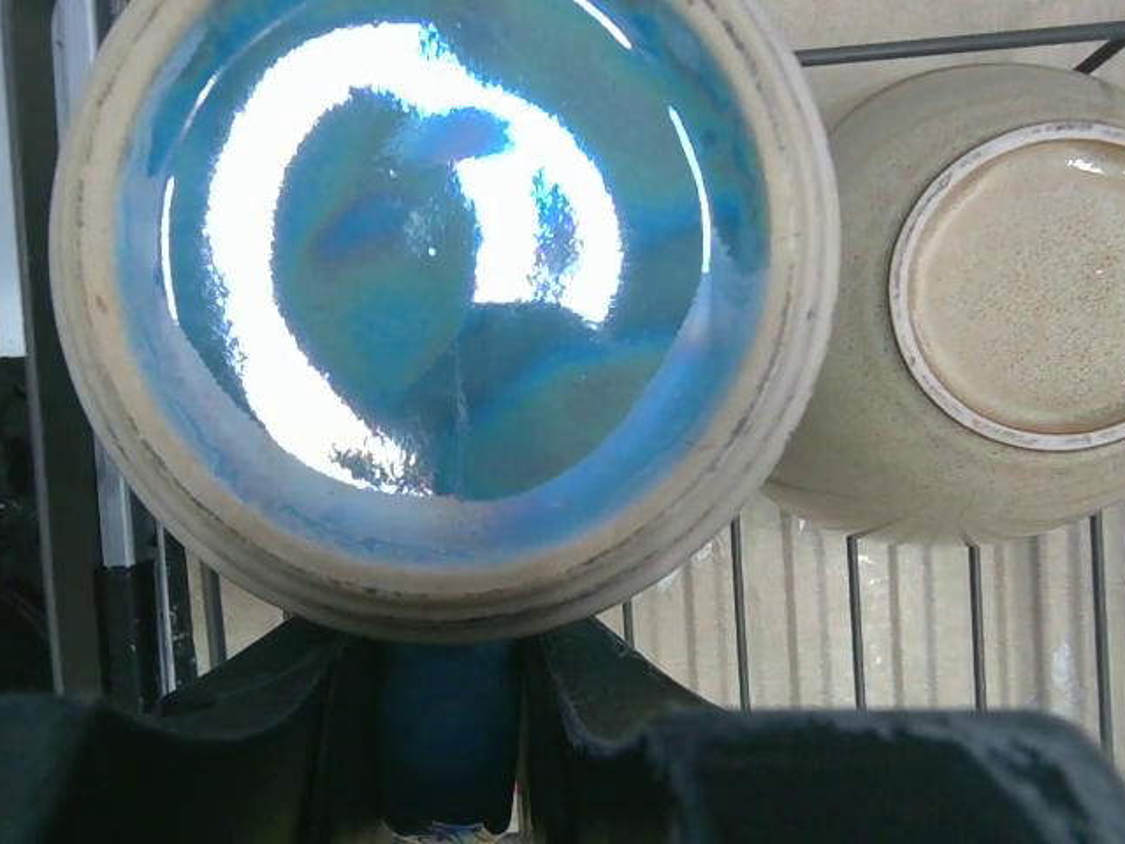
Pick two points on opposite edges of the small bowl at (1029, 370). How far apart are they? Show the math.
True size ≈ 9.4 cm
Edge pixels: (978, 541), (1067, 73)
Size in pixels = √((1067 − 978)² + (541 − 73)²) = 476 px
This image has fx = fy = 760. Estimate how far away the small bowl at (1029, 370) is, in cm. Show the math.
Distance = focal length × true size ÷ size in pixels = 760 × 9.4 ÷ 476 = 15.0 cm
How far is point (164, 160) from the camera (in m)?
0.087
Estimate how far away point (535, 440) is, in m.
0.088
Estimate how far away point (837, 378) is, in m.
0.150
